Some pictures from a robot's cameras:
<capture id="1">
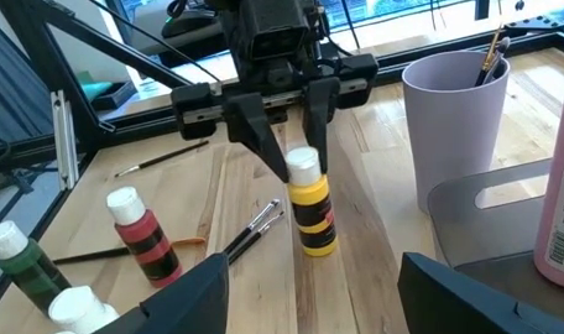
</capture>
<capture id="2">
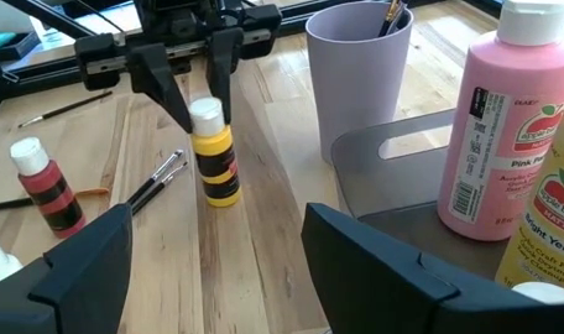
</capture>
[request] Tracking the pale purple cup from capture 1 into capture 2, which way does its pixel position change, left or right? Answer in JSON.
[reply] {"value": "left"}
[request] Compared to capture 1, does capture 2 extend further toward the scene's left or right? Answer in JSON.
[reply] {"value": "right"}
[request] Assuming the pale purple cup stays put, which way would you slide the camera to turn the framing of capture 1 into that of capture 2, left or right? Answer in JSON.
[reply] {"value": "right"}
